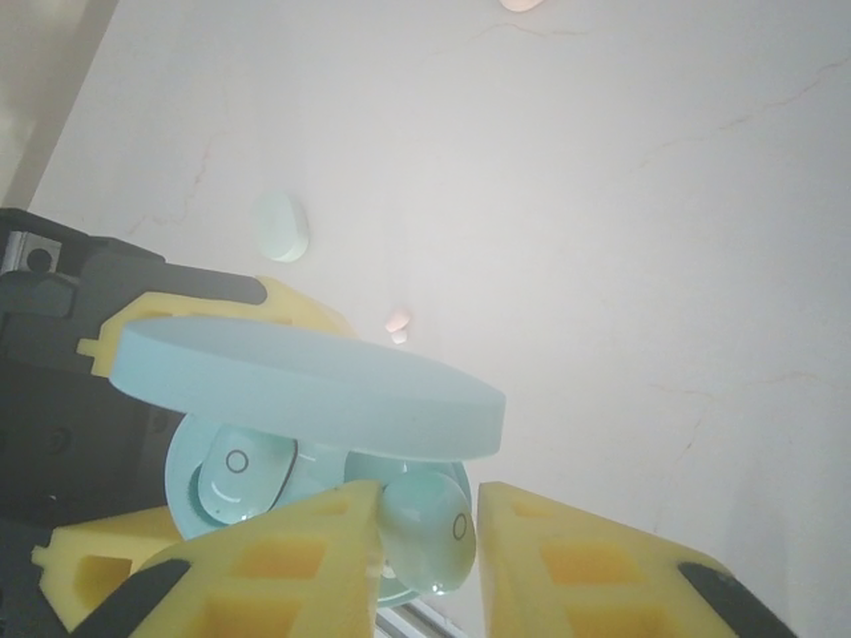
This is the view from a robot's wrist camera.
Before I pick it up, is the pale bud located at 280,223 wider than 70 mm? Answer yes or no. no
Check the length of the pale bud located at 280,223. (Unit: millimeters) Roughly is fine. 60 mm
